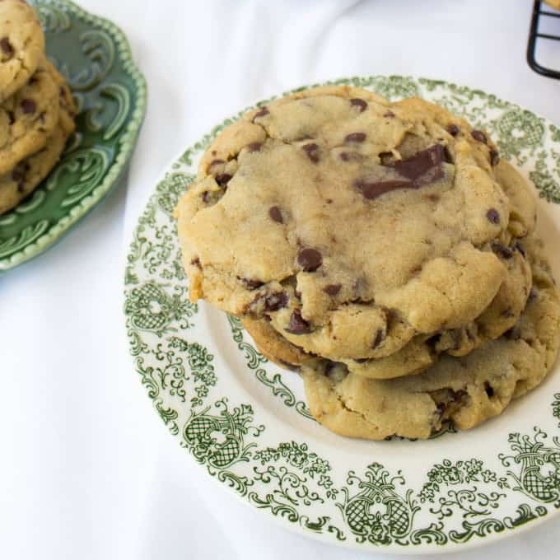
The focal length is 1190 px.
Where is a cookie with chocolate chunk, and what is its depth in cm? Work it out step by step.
Position in the image: (346, 222)
Edges: (179, 217), (508, 225)
Size in pixels = sqrt((508 - 179)^2 + (225 - 217)^2) = 329 px
Physical size: about 10.9 cm
Distance = focal length * physical size / size in pixels = 1190 * 10.9 / 329 = 39.4 cm
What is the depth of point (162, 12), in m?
0.572
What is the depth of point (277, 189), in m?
0.402
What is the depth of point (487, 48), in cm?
53.7
